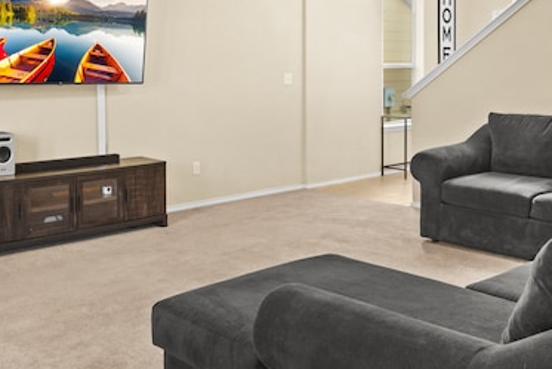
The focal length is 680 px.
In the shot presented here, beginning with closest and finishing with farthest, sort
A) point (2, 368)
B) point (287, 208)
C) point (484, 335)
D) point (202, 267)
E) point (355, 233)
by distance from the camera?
point (484, 335), point (2, 368), point (202, 267), point (355, 233), point (287, 208)

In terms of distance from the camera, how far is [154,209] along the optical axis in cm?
533

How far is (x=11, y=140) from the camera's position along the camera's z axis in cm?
467

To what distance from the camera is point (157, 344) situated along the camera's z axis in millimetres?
2261

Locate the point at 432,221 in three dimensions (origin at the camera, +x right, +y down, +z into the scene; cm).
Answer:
(109, 26, 483)

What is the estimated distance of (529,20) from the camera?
5.34m

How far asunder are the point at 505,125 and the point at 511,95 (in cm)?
60

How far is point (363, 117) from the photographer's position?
7635 millimetres

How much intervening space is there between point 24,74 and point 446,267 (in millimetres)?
3139

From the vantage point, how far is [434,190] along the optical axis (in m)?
4.79

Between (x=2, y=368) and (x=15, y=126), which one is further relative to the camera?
(x=15, y=126)

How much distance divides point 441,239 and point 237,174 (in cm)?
233

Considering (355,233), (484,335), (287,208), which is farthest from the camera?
(287,208)

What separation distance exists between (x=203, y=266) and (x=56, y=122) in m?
1.78

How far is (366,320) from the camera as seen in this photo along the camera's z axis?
1.60 metres

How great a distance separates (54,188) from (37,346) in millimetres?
1845

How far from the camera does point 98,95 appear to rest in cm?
539

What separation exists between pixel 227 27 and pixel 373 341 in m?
5.06

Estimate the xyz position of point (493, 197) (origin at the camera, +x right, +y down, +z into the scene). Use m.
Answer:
(1.40, 0.08, 4.46)

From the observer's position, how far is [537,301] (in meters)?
1.48

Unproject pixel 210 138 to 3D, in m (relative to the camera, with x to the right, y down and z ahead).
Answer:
(-0.60, -0.42, 6.24)

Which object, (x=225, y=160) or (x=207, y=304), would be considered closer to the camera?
(x=207, y=304)

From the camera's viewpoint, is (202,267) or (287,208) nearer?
(202,267)
